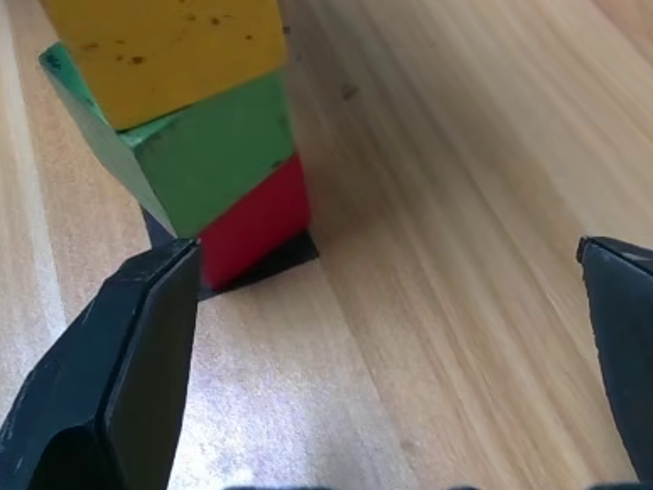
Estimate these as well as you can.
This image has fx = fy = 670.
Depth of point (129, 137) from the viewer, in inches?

5.4 in

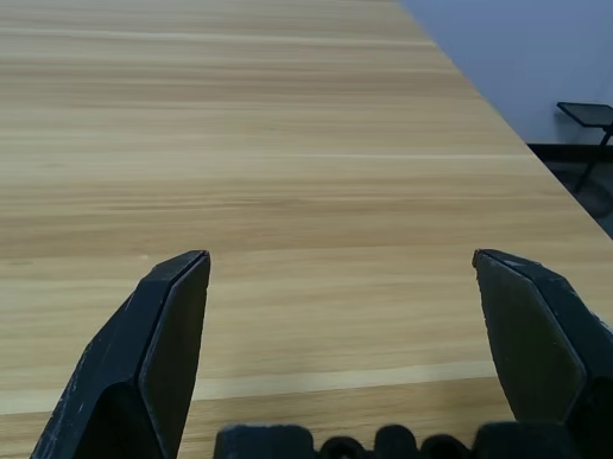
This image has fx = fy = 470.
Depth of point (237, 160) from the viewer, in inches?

11.6 in

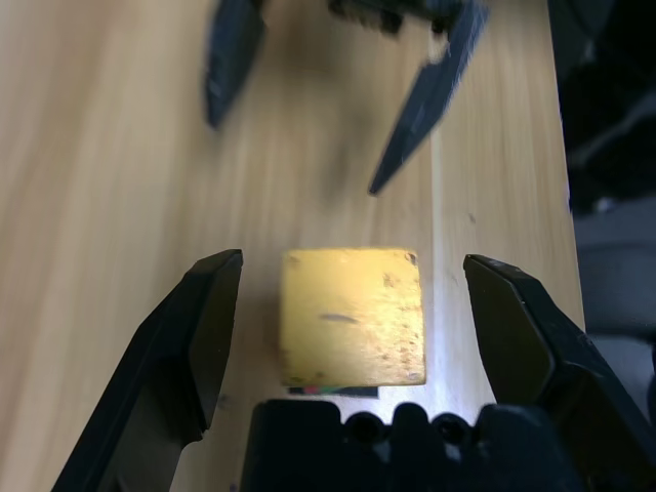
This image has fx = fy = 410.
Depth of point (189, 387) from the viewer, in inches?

3.3 in

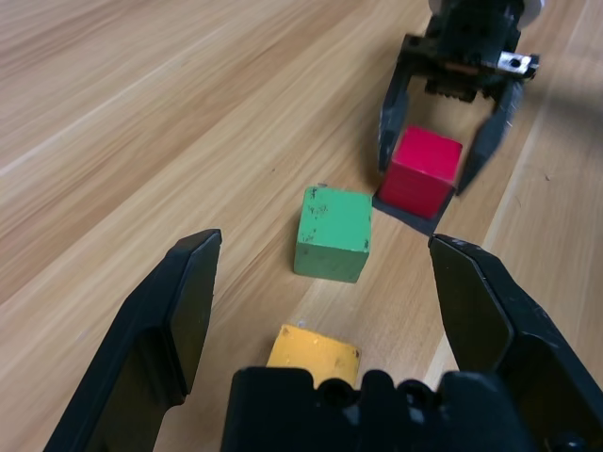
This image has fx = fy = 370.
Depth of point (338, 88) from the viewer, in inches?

13.1 in

